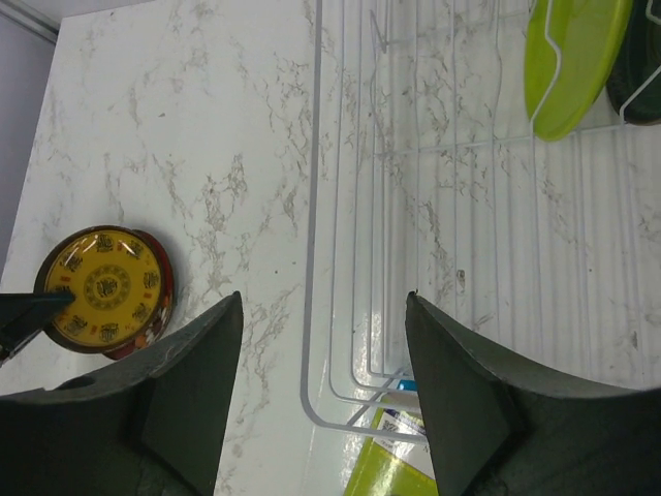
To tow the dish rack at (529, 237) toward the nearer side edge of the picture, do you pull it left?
no
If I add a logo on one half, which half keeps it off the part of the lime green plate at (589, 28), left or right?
left
